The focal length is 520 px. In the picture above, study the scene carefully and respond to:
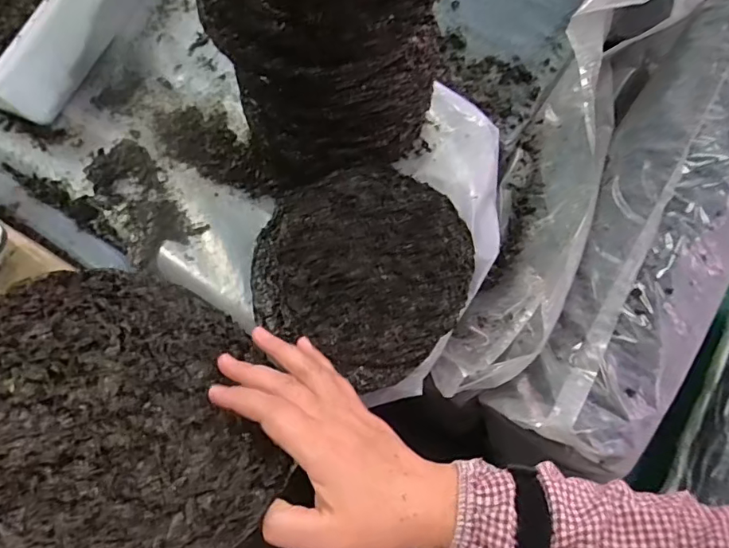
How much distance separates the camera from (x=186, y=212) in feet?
1.855

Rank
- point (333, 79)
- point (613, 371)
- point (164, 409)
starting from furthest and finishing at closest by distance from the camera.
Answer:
point (613, 371)
point (333, 79)
point (164, 409)

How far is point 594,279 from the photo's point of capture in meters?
0.609

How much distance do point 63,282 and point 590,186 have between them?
60.4cm

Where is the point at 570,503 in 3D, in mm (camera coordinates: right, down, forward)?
(128, 142, 321)

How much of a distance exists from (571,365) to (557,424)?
0.072 meters

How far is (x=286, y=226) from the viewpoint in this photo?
20.26 inches

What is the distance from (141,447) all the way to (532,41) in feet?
2.429

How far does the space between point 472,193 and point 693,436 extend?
958 mm

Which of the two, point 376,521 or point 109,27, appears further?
point 109,27

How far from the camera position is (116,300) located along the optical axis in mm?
343

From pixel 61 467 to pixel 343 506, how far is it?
0.497ft

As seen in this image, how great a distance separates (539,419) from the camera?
1.790 feet

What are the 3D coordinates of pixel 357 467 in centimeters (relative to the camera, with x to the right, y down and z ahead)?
(-0.4, 11.3, 30.3)

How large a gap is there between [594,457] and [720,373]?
0.869 m

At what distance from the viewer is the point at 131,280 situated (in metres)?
0.361

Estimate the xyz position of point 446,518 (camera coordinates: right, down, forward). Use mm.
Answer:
(48, 145, 306)

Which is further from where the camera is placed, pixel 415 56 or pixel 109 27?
pixel 109 27

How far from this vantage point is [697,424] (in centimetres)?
116.1

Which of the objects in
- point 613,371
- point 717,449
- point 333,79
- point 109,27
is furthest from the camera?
point 717,449

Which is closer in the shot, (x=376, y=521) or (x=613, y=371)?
(x=376, y=521)

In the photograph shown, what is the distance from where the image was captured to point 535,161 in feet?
2.386

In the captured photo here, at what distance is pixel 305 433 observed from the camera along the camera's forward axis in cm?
30.8
